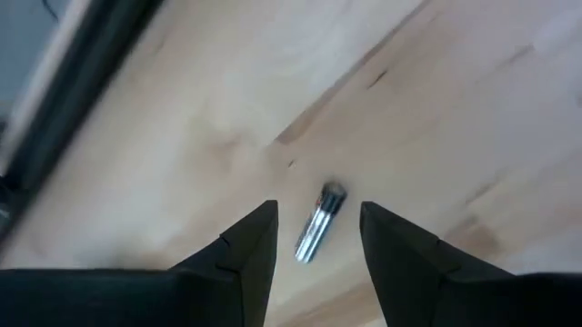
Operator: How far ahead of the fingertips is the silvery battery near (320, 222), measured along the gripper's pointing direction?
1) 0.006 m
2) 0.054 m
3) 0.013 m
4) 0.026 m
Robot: 2)
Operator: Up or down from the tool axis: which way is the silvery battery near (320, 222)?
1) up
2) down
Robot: 2)
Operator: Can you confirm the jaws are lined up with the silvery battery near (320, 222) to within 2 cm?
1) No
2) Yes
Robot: 1)
